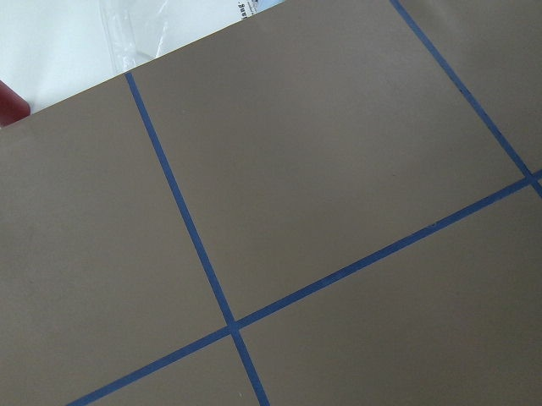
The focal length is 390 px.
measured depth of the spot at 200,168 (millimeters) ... 521
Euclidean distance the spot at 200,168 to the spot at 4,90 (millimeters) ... 370
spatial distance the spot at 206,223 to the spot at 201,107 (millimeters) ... 169
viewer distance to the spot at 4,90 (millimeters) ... 622
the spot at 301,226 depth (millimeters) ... 483
